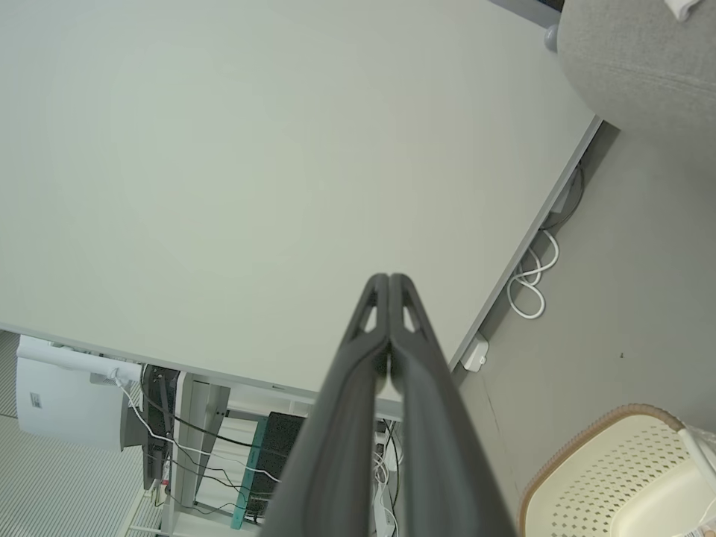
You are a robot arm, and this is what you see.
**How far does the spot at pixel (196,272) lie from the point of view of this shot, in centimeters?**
It's roughly 81.0cm from the lens.

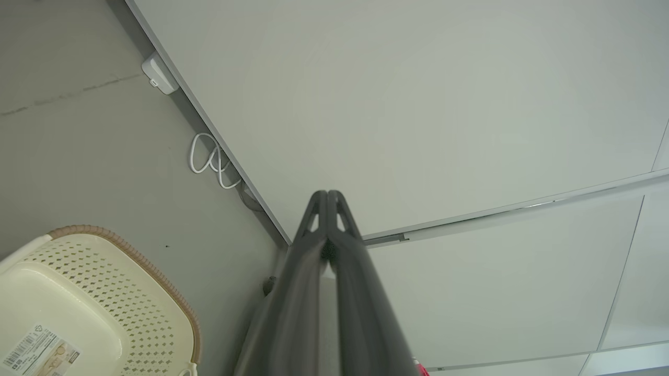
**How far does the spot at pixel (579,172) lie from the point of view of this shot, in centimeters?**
It's roughly 69.4cm from the lens.

